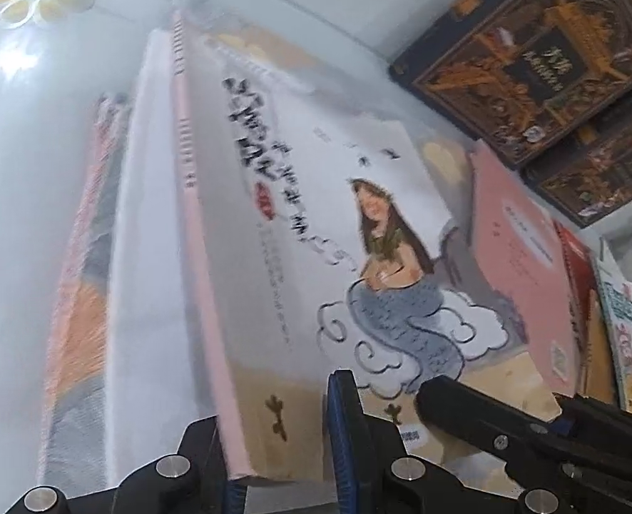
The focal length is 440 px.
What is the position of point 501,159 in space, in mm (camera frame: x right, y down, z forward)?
(204, -107, 445)

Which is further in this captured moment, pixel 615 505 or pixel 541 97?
pixel 541 97

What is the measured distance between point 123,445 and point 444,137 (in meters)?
0.358

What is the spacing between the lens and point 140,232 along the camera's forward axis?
0.151m

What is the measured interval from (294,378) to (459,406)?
6.1 centimetres

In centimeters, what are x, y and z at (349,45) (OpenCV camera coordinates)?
(3.1, -18.5, 35.1)

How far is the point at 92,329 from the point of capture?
135mm

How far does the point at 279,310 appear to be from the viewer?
5.44 inches

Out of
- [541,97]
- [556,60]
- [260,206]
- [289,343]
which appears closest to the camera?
[289,343]

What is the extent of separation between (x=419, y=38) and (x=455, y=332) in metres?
0.276

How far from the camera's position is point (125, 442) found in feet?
0.385

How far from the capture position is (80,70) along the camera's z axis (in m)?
0.179

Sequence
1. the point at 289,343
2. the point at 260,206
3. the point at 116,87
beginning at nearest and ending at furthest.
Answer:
the point at 289,343 < the point at 260,206 < the point at 116,87

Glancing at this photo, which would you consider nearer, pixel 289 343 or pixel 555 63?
pixel 289 343

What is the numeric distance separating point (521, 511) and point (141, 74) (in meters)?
0.222

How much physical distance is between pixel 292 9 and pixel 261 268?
27.7 cm

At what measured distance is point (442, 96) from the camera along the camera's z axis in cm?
37.6

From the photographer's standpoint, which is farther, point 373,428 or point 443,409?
point 443,409

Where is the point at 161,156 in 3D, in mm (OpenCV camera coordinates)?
(-62, -41, 167)

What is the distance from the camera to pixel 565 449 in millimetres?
108

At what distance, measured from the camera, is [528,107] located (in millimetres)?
382

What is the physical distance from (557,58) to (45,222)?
41.0cm

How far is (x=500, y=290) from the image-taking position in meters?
0.295
